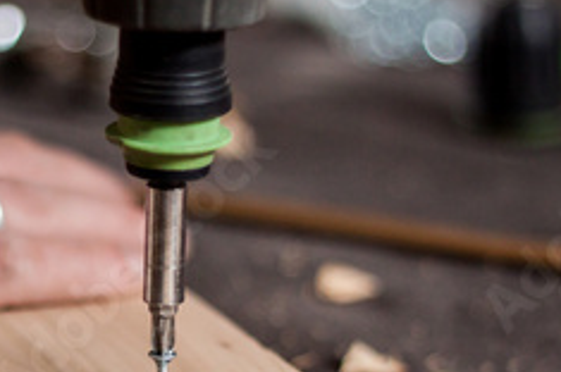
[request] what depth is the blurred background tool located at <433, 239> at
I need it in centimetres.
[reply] 85.4 centimetres.
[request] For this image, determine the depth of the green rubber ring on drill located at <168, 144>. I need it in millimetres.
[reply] 590 millimetres.
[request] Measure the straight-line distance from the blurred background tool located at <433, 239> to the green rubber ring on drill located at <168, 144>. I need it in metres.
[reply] 0.282 metres.
